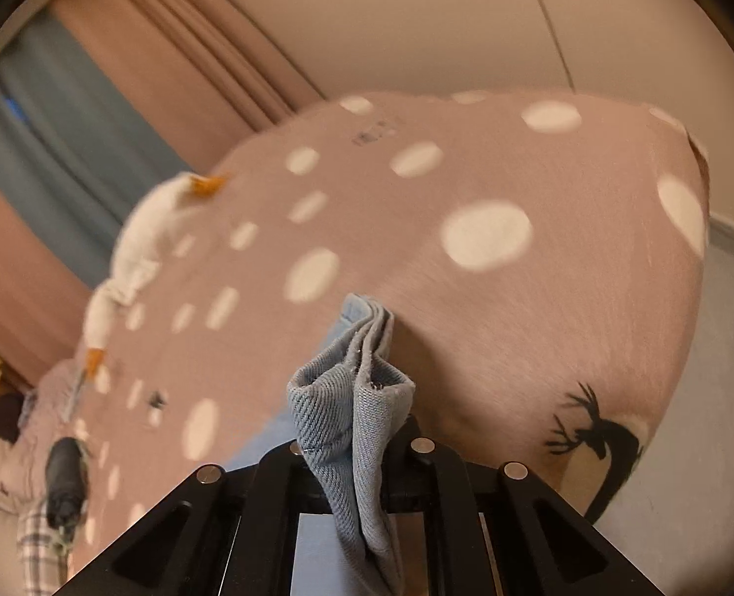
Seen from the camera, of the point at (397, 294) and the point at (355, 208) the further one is the point at (355, 208).
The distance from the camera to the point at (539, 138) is 25 centimetres.
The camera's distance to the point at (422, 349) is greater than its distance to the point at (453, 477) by 12 centimetres.
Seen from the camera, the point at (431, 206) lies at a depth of 28 centimetres.
